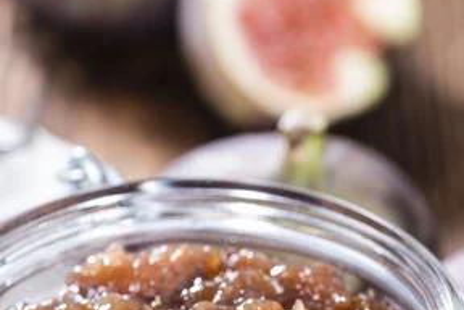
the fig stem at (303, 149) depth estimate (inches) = 13.2
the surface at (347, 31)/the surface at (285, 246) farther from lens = surface at (347, 31)
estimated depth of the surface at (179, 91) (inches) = 16.4
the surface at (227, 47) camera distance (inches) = 15.3
